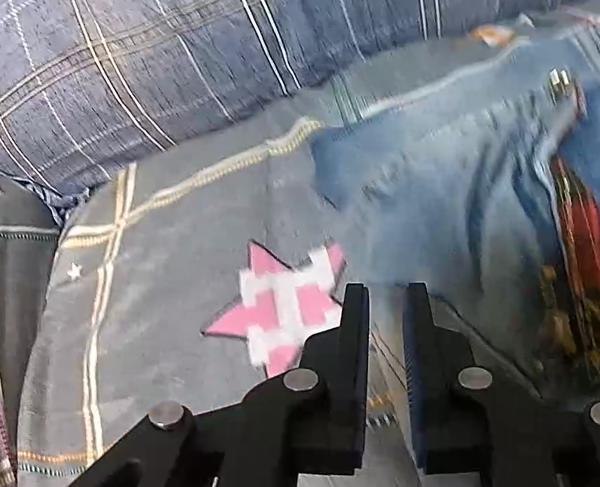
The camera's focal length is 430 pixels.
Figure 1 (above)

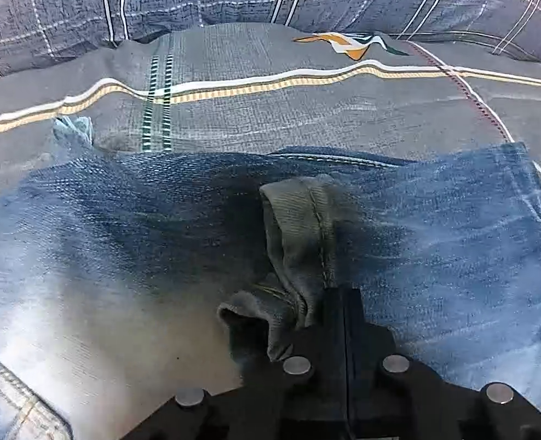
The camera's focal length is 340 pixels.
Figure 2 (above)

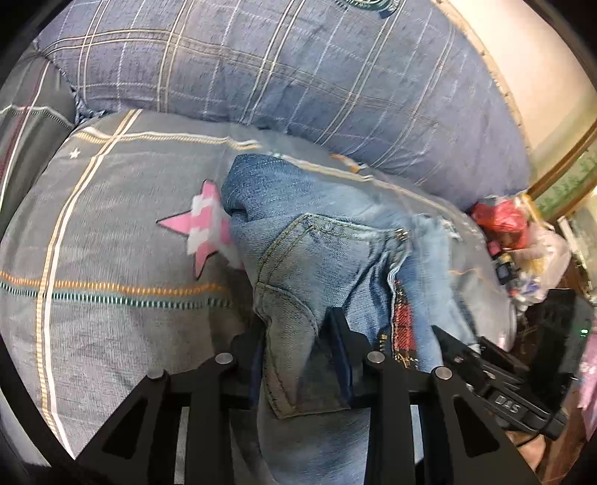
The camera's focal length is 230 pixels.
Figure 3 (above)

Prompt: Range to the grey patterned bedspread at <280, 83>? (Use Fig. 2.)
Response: 20.3 centimeters

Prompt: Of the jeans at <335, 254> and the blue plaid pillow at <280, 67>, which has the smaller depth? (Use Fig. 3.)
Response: The jeans

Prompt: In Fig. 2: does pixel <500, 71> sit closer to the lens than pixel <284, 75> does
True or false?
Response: False

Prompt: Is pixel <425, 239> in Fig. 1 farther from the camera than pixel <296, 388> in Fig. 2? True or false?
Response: True

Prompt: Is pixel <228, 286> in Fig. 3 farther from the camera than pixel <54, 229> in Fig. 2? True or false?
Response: True

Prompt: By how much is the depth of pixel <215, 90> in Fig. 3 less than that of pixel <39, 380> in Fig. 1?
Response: 4.3 centimeters

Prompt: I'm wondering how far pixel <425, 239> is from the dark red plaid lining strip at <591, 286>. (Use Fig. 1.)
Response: 6.4 centimeters

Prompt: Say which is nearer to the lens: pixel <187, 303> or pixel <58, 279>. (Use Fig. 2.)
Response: Pixel <58, 279>

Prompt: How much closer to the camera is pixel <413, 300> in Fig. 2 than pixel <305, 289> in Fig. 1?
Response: 11.9 centimeters

